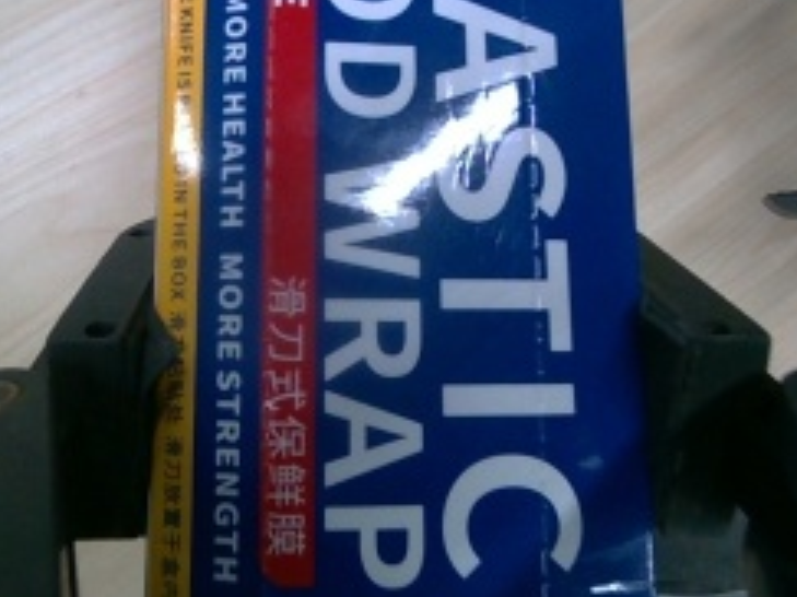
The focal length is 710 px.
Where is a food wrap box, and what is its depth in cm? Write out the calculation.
Position in the image: (401, 457)
Edges: (159, 219), (631, 219)
Span in pixels = 631 - 159 = 472 px
True span: about 5.5 cm
Distance = focal length * true span / span in pixels = 710 * 5.5 / 472 = 8.3 cm
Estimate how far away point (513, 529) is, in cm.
7.6
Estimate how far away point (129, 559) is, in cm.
26.7
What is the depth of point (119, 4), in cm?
26.5
